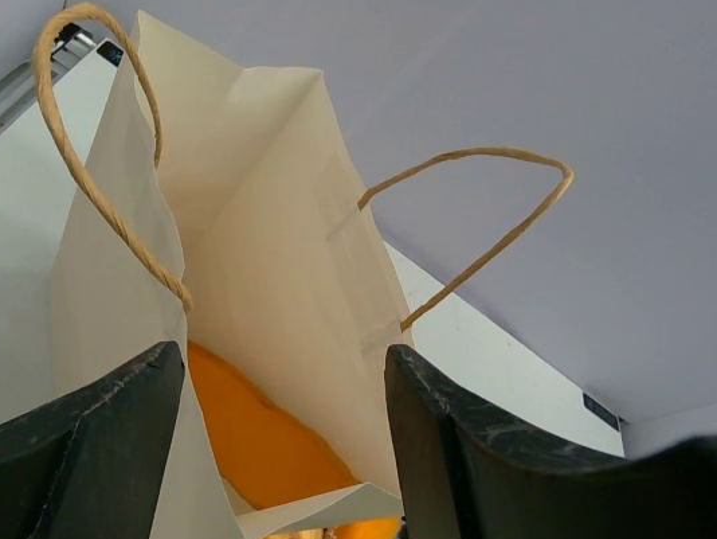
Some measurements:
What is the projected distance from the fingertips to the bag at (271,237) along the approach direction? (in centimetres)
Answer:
18.8 cm or so.
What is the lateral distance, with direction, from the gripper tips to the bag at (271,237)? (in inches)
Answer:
0.6 in to the left.
